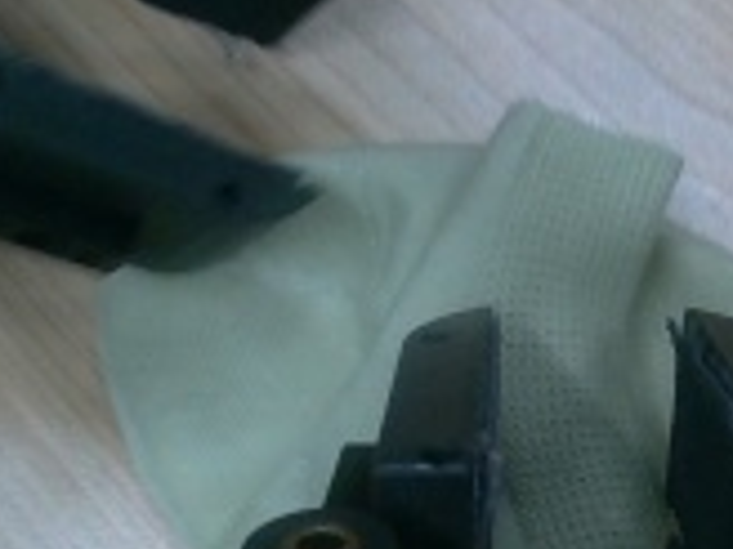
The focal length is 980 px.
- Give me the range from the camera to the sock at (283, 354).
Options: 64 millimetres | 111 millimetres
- 111 millimetres
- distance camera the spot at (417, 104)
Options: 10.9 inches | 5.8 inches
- 5.8 inches
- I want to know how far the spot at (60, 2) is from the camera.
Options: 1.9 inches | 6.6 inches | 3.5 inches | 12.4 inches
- 6.6 inches
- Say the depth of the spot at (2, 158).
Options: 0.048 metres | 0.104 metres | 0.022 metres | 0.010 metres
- 0.104 metres
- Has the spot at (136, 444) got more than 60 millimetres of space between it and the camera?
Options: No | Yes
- Yes
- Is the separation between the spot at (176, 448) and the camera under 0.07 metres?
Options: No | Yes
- No
